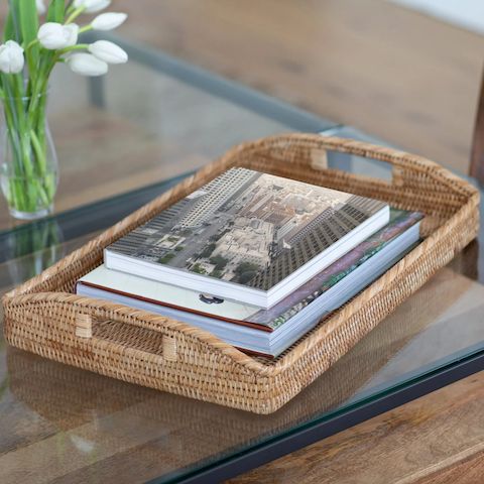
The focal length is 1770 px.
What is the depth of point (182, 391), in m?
1.996
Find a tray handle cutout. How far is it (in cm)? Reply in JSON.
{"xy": [127, 336], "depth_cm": 207.2}
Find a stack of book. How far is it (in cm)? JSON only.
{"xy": [255, 256], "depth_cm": 208.8}
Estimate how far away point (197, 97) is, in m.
2.990
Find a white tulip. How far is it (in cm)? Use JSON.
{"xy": [87, 65], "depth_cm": 231.2}
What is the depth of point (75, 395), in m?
2.020
